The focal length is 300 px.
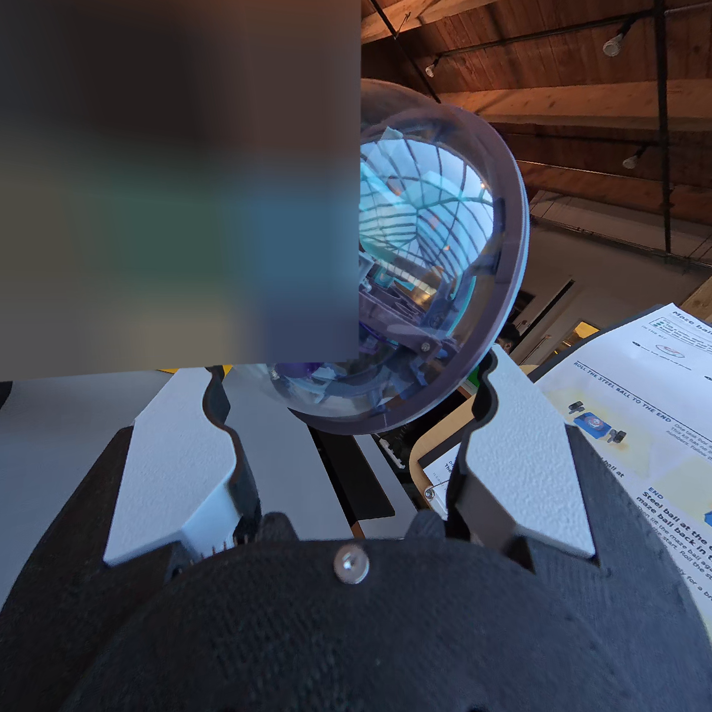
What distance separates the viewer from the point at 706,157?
2.693 metres

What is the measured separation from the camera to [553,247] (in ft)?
14.656

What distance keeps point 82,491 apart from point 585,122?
4.167 m

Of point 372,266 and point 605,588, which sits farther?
point 372,266

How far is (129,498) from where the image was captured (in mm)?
64

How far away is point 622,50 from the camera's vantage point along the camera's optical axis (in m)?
2.377

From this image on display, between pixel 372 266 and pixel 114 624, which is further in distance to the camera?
pixel 372 266

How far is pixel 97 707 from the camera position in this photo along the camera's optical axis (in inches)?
1.46

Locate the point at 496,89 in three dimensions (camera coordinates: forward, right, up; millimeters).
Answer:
(3583, 1683, 3191)

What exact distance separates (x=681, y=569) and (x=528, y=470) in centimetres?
32.9

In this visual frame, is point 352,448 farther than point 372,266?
Yes

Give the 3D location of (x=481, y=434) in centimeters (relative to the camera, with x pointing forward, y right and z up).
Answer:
(7.9, 3.3, -2.1)

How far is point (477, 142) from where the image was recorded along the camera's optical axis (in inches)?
4.26

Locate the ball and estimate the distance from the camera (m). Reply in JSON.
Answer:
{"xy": [424, 269], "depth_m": 0.108}

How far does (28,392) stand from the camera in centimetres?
33.4

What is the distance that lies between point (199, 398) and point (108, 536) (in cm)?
4.0

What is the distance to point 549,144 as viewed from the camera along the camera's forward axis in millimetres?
3815

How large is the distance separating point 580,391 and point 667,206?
12.777 ft
